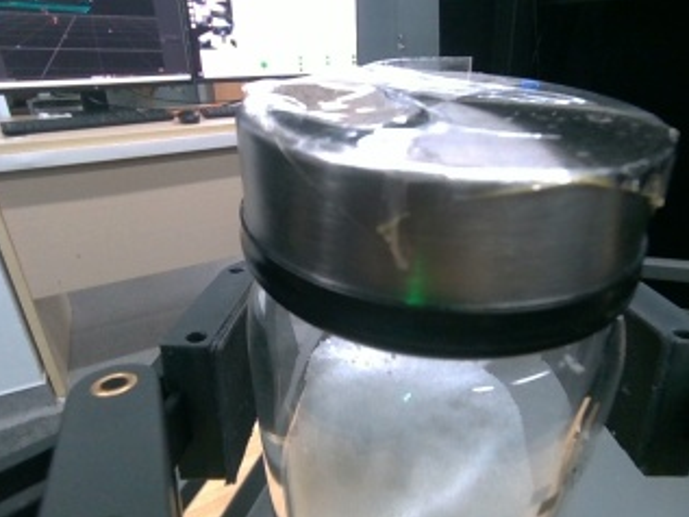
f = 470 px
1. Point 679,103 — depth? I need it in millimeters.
1066
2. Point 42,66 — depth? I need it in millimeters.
1382
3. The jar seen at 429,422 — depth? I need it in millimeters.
59
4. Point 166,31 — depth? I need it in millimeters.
1553
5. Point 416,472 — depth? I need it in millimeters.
62
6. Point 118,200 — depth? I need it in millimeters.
1290
